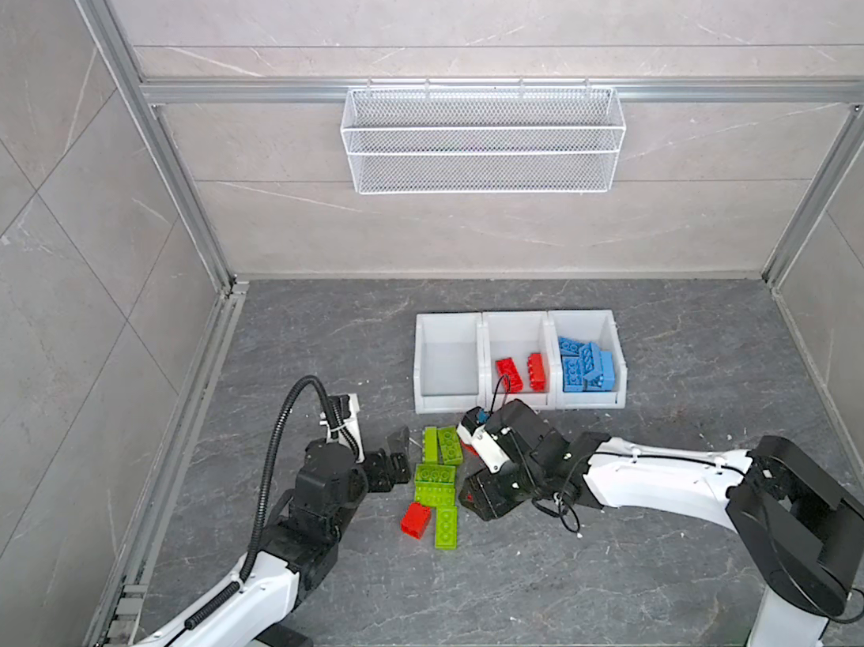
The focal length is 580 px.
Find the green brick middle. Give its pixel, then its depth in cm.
(424, 474), 92.7 cm
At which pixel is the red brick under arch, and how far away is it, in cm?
(537, 363), 105.4 cm
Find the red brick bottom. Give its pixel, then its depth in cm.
(511, 378), 104.9 cm
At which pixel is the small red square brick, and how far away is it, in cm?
(416, 516), 88.9 cm
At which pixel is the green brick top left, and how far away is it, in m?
(430, 435), 0.956 m
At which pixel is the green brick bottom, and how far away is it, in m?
(446, 520), 0.892 m
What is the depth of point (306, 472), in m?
0.635
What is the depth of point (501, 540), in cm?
88.1
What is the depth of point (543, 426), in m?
0.716
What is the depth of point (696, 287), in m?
1.223
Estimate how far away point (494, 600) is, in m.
0.825
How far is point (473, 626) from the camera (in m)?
0.804
